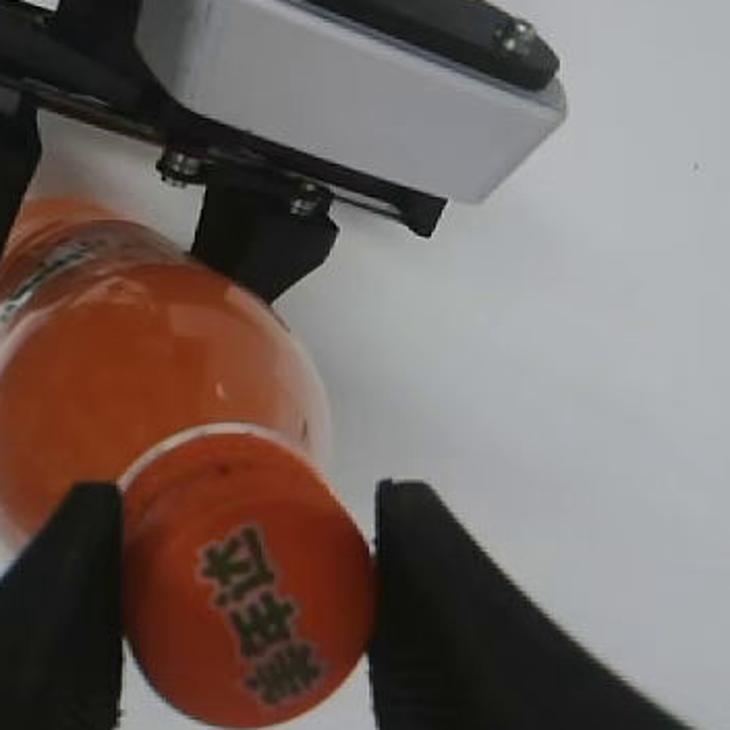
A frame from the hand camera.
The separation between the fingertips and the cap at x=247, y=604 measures 0.009 metres.
